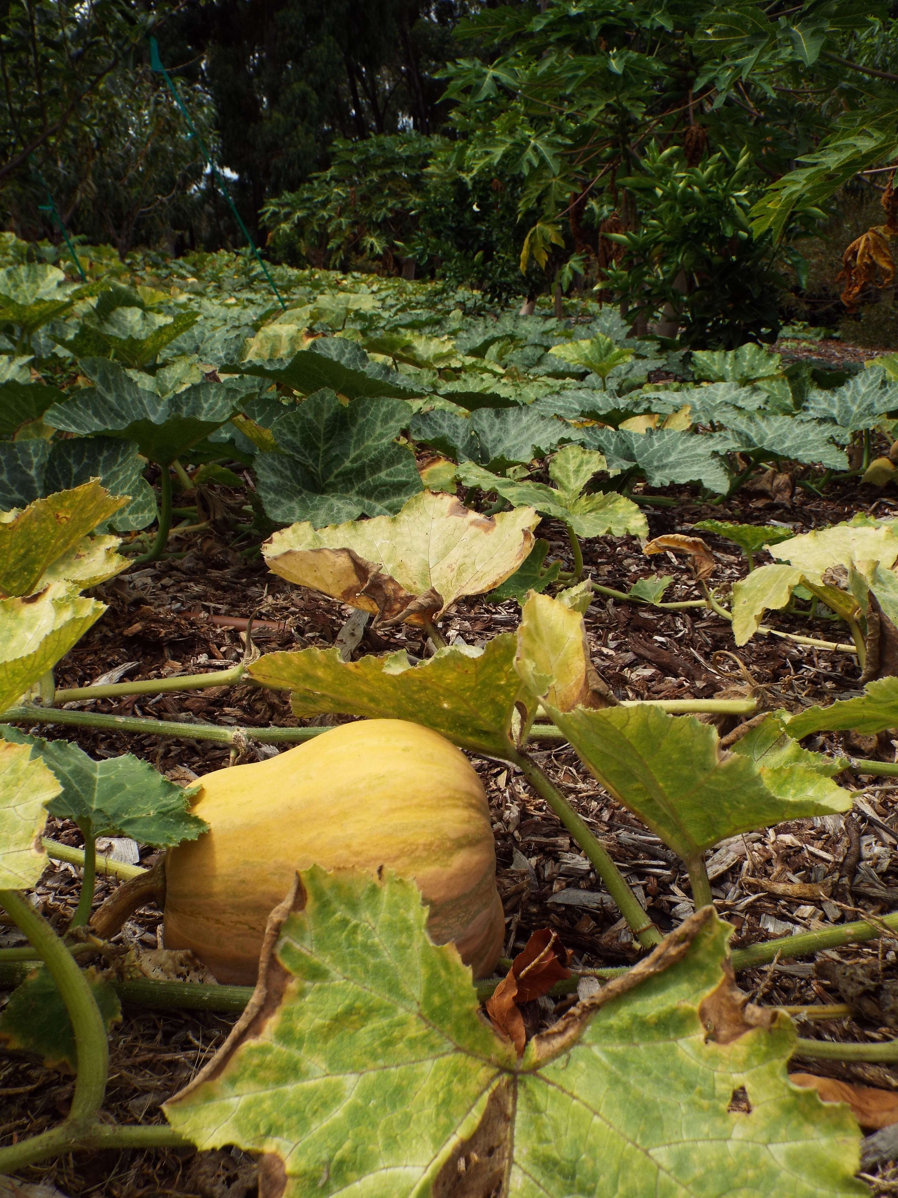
**Question:** closer to camera: the thick green vine stem seen at 592,853 or the surface at 726,1021?
**Answer:** The thick green vine stem seen at 592,853 and the surface at 726,1021 differ in depth, and the closer of them is the surface at 726,1021.

**Question:** How far back from the lens is the yellow squash?
**Answer:** The yellow squash lies at roughly 61.3 centimetres from the camera.

**Question:** Does the camera see the surface at 528,829 at a greater distance than the surface at 139,978?
**Answer:** yes

